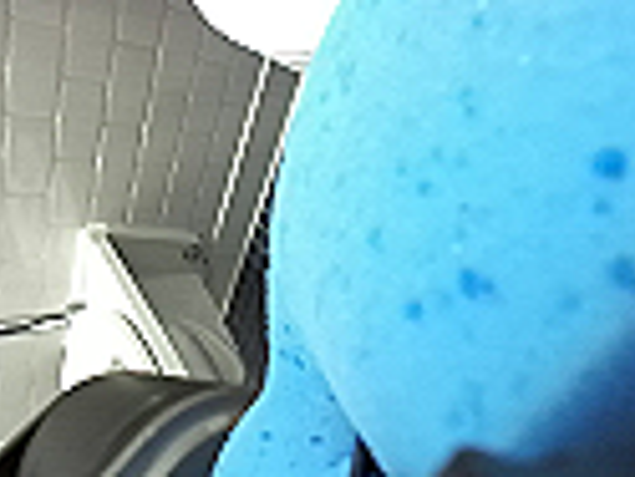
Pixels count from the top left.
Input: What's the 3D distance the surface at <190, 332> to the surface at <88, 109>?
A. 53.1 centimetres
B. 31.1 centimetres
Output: A.
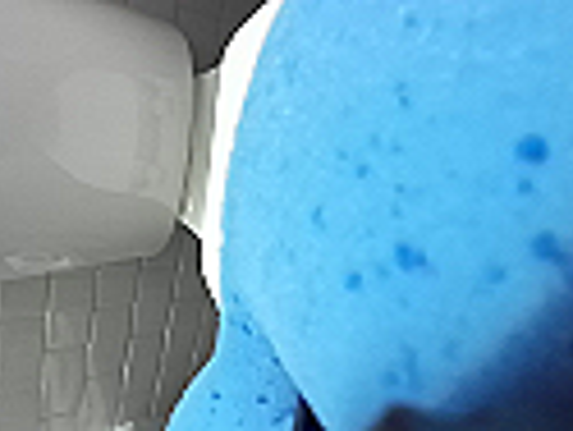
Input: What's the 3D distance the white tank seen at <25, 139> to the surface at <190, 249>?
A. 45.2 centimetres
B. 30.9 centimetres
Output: A.
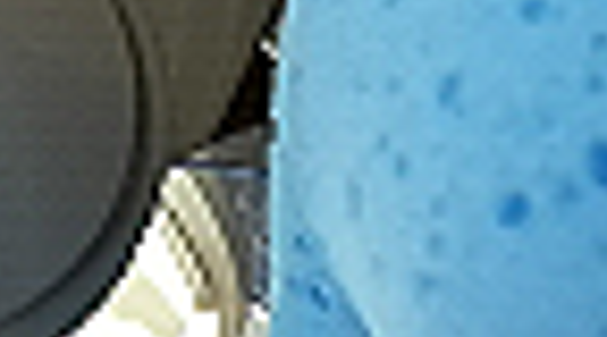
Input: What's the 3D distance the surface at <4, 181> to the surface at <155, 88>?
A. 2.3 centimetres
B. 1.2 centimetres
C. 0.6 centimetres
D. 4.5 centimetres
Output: D.
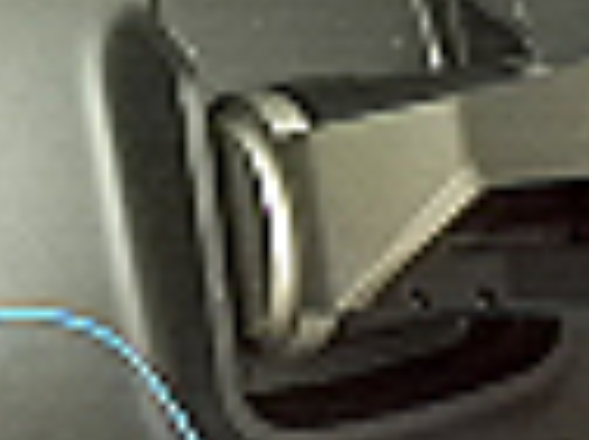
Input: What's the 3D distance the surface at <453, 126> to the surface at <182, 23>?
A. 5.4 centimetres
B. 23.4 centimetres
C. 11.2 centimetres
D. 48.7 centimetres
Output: B.
